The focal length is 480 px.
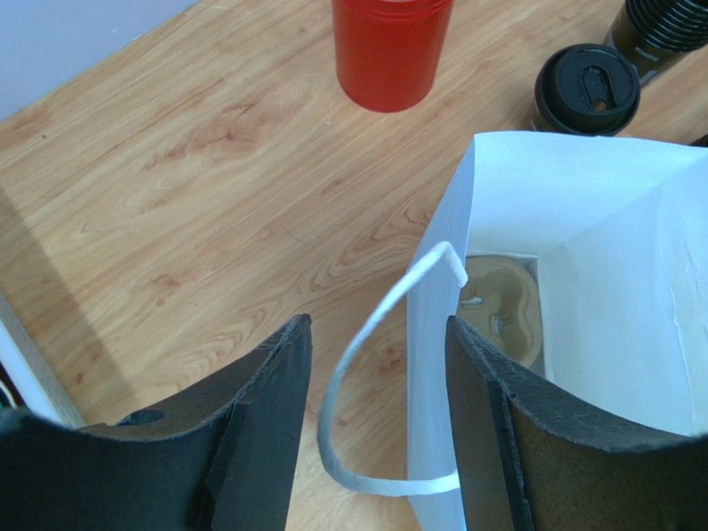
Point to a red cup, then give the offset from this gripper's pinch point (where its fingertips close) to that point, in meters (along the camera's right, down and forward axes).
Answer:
[390, 50], offset (0.024, -0.202, 0.256)

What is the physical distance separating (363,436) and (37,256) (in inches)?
13.90

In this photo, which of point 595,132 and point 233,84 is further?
point 233,84

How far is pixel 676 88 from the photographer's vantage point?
1.659 ft

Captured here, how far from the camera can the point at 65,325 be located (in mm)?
455

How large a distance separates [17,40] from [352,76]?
0.993 ft

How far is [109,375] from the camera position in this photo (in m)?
0.45

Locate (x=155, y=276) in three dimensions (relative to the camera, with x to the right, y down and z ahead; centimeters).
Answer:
(-18.8, 1.1, 46.5)

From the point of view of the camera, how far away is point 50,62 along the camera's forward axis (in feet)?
1.58

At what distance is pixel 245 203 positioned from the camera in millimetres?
480

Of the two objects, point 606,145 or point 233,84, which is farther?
point 233,84

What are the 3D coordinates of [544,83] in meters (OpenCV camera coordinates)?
(0.163, -0.156, 0.401)

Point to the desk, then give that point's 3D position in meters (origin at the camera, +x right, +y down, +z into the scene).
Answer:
(178,166), at (-0.175, -0.099, 0.489)

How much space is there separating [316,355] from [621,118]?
0.34 meters

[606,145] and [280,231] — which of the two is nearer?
[606,145]

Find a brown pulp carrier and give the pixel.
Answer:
(500, 310)

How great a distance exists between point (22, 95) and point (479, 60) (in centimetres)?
46.9

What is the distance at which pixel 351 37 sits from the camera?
41.0cm

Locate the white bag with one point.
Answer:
(633, 310)

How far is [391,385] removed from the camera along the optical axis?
440 millimetres

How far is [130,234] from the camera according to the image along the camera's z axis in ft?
1.55
